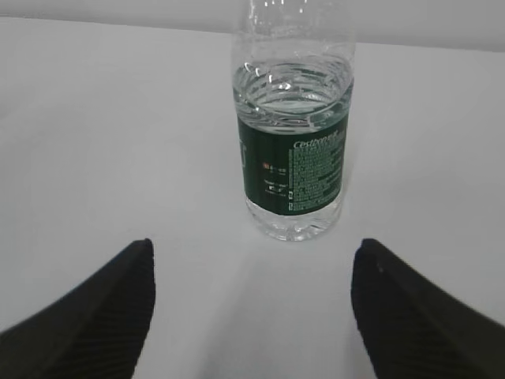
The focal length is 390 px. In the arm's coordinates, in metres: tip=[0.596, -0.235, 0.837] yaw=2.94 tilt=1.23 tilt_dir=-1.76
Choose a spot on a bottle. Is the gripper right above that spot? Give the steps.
Bottle: at (298, 193)
Where the gripper would land: (255, 363)
Offset right in the image ≈ 0.027 m
Offset up in the image ≈ 0.075 m
Image right, in the arm's axes = (cos(yaw), sin(yaw)) = (cos(2.94), sin(2.94)) = (-0.980, 0.200)
Image up, in the arm's axes = (-sin(yaw), cos(yaw)) = (-0.200, -0.980)
Move = offset right × image right + offset up × image up = 0.027 × (-0.980, 0.200) + 0.075 × (-0.200, -0.980) = (-0.041, -0.068) m
New position = tip + move = (0.596, -0.235) + (-0.041, -0.068) = (0.555, -0.303) m
Distance to move = √((-0.041)² + (-0.068)²) = 0.079 m
Lined up (within 0.02 m)? 0.079 ≥ 0.02, so no
